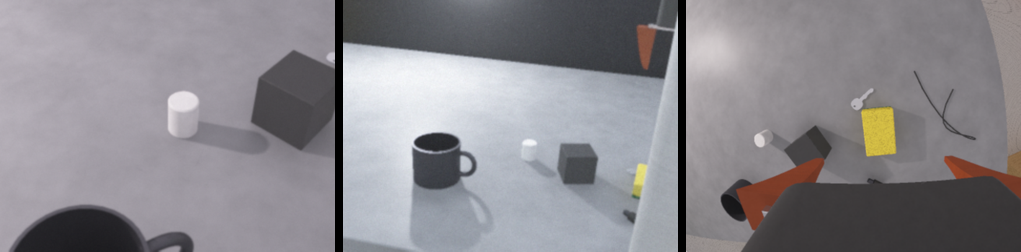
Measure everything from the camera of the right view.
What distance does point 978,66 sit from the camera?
324 millimetres

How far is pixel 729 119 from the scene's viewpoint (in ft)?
1.361

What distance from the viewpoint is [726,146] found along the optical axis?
43.6 centimetres

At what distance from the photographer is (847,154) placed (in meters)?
0.402

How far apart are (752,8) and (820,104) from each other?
296 mm

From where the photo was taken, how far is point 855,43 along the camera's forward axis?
34.5 centimetres

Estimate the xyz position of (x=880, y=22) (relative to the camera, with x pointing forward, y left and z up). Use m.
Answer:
(0.329, -0.049, 0.205)

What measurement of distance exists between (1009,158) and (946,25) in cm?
138.9

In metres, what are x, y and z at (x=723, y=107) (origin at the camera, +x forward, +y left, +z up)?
(0.409, 0.342, 0.050)

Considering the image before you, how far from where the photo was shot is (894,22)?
0.326 m

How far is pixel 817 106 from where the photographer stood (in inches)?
15.08

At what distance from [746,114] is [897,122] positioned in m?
0.354

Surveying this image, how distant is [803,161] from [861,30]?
0.277 metres

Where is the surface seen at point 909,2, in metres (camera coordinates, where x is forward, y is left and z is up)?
(0.311, -0.107, 0.253)

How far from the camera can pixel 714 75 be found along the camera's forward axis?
15.43 inches

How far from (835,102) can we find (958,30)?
0.985 feet

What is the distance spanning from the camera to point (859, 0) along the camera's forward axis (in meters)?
0.322

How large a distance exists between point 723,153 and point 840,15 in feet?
1.524
